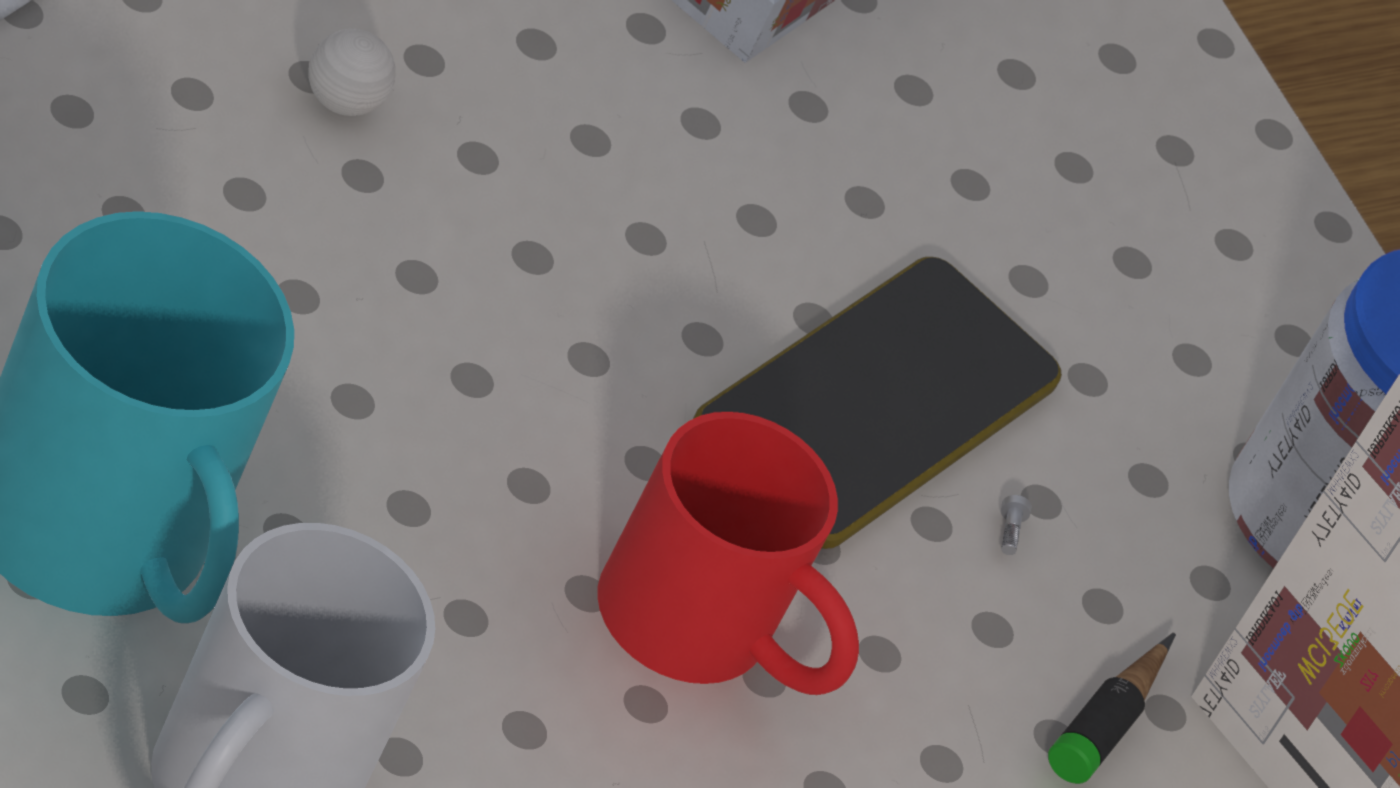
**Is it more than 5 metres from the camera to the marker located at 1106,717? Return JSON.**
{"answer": false}

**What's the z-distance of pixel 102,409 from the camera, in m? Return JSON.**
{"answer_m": 1.97}

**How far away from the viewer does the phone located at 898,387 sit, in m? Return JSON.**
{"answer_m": 2.24}

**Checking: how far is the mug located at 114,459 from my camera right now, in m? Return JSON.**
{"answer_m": 1.99}

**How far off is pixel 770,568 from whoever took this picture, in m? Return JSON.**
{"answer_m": 2.07}

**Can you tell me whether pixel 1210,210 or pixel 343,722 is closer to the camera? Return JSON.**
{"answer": "pixel 343,722"}

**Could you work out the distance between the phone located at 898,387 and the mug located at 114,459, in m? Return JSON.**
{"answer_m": 0.37}

